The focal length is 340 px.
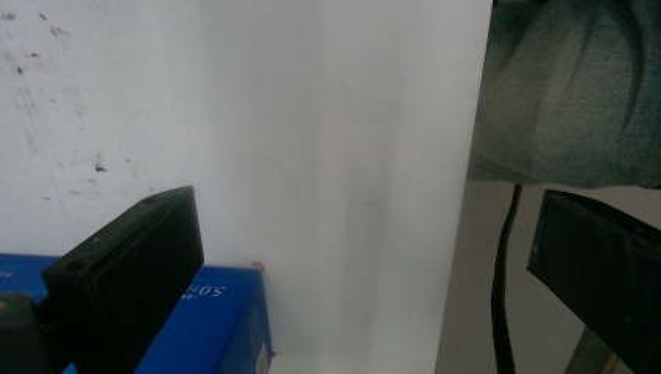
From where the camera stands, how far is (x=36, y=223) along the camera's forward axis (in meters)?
0.269

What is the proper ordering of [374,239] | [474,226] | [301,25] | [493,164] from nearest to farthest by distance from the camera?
1. [301,25]
2. [374,239]
3. [493,164]
4. [474,226]

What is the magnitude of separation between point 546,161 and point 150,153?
1.100 ft

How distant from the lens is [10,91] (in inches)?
8.95

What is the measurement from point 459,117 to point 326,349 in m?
0.220

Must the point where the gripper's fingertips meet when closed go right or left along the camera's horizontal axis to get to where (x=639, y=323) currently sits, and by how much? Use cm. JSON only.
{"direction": "right", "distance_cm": 5.0}

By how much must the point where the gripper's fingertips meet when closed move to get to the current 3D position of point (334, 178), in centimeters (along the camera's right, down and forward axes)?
(-0.7, -1.3, 11.7)

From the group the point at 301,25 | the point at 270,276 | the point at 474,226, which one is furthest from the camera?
the point at 474,226

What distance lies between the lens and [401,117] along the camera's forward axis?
21.1 centimetres

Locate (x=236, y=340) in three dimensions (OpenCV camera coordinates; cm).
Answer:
(-6.0, 9.8, 21.5)

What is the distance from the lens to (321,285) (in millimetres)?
267

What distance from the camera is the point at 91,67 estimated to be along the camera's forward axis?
8.50 inches

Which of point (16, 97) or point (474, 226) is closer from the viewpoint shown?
point (16, 97)

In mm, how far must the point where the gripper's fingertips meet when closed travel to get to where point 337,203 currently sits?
124

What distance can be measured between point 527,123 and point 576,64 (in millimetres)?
58

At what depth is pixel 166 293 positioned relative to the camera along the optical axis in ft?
0.252

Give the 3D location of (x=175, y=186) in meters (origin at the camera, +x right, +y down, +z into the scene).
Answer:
(-0.113, -0.001, 0.244)

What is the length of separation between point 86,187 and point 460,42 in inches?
10.88

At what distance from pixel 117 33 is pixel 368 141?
0.554 ft

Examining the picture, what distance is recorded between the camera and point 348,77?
204 mm

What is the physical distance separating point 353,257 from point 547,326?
114.2 centimetres

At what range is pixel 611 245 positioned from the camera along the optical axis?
2.72 inches

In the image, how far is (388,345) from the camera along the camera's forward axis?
28.5cm

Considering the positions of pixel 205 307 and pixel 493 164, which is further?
pixel 493 164

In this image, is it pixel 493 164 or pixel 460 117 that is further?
pixel 493 164

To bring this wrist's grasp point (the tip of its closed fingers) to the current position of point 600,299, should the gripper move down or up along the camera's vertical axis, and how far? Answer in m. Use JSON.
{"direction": "down", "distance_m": 0.017}

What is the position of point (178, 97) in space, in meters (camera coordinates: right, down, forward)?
(-0.099, -0.058, 0.218)
